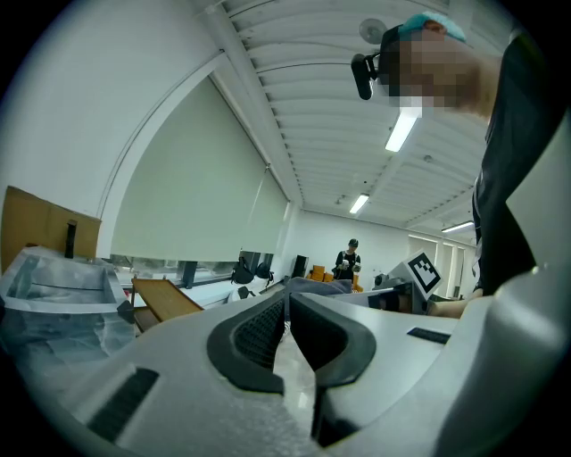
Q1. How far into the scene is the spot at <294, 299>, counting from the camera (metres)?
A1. Around 0.10 m

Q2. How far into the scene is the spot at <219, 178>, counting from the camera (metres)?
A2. Around 1.47 m

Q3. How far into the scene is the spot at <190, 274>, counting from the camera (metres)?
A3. Around 1.31 m

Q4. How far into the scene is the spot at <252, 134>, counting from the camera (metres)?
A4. Around 1.74 m

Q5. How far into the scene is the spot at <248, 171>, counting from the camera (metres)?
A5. Around 2.00 m

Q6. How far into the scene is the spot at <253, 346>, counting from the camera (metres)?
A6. Around 0.06 m

